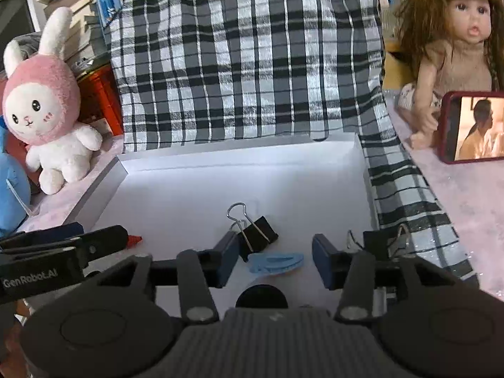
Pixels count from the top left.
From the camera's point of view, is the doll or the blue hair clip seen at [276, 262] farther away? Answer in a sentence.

Looking at the blue hair clip seen at [276, 262] and the doll, the one further back is the doll.

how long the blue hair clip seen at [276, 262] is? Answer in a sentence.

Lengthwise, the blue hair clip seen at [276, 262] comes in at around 3.9 cm.

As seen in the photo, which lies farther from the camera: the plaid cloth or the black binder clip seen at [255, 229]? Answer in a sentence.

Seen from the camera, of the plaid cloth and the black binder clip seen at [255, 229] the further one is the plaid cloth.

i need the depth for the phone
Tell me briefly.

The camera depth at the phone is 22.0 cm.

